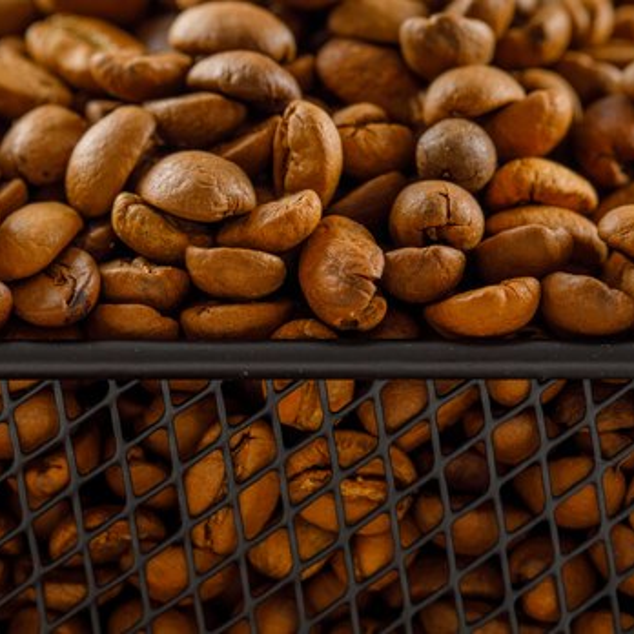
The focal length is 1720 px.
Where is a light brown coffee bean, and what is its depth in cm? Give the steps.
Location: (350, 487)
Edge pixels: (286, 476), (409, 483)
Apparent span = √((409 − 286)² + (483 − 476)²) = 123 px
True span ≈ 1.0 cm
Distance = focal length × true span ÷ apparent span = 1720 × 1.0 ÷ 123 = 14.0 cm
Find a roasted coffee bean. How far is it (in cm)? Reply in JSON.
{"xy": [343, 276], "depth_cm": 14.0}
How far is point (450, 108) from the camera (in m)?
0.155
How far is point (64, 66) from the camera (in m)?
0.165
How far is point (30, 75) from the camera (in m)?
0.164
